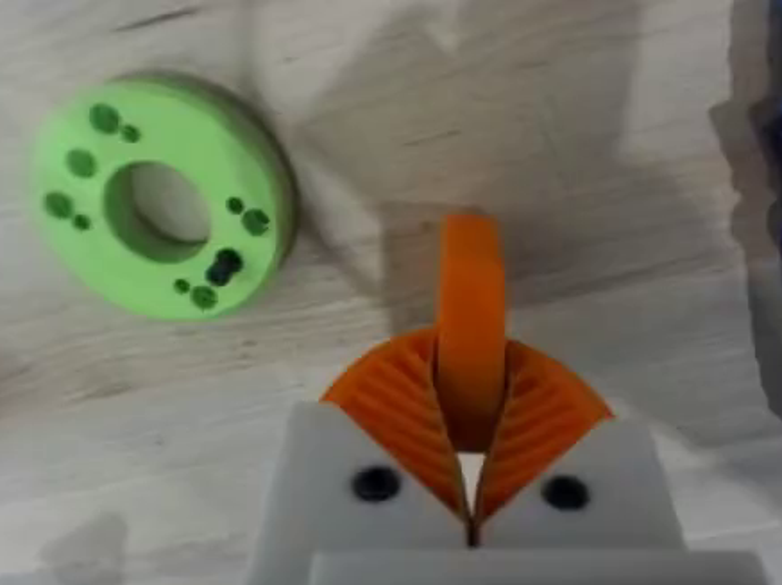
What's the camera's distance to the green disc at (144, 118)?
Looks like 22 centimetres.
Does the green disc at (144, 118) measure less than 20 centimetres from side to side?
Yes.
